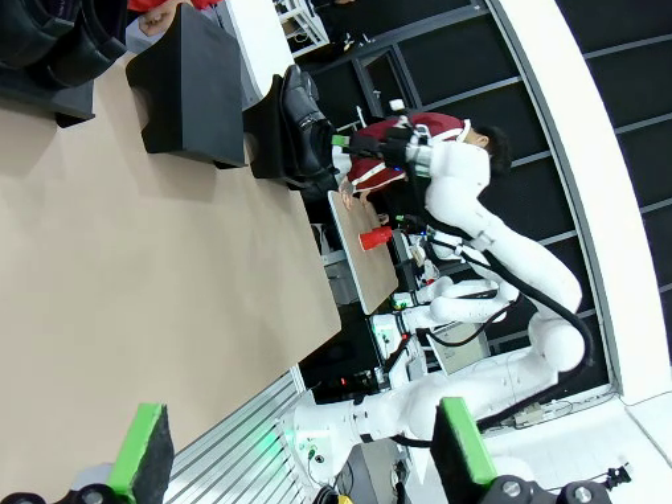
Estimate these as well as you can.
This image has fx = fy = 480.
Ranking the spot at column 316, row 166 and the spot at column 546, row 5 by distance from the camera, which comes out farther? The spot at column 546, row 5
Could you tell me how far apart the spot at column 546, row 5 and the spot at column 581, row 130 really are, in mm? ~1213mm
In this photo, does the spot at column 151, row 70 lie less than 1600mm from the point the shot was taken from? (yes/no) Yes
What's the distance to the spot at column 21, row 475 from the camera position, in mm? ~312mm
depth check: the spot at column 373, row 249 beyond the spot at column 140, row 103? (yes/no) Yes
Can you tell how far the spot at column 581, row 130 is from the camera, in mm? ~3774mm
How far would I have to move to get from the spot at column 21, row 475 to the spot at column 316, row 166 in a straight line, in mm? ~898mm
